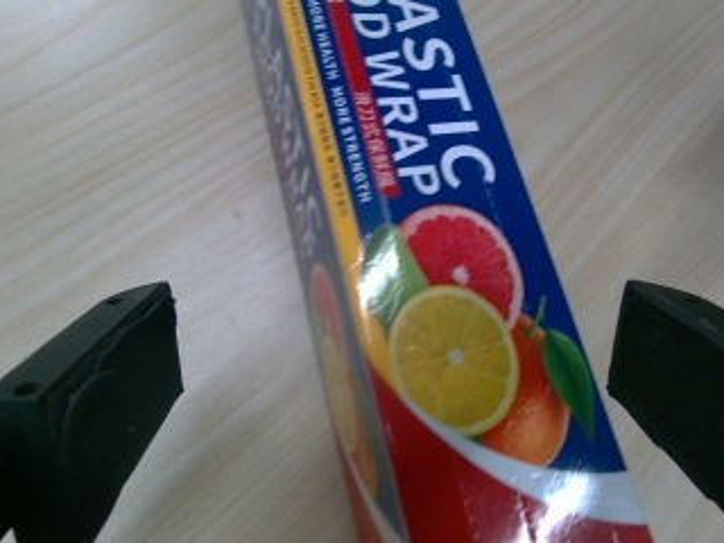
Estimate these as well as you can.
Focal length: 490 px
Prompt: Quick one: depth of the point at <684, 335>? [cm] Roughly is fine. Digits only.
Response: 8

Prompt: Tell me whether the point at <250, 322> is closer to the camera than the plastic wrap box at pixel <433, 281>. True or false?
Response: false

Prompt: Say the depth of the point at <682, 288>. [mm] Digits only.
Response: 195

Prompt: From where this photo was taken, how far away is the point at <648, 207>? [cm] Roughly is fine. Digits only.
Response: 20

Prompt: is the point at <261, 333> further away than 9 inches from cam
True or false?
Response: false

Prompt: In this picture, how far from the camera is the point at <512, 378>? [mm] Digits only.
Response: 109

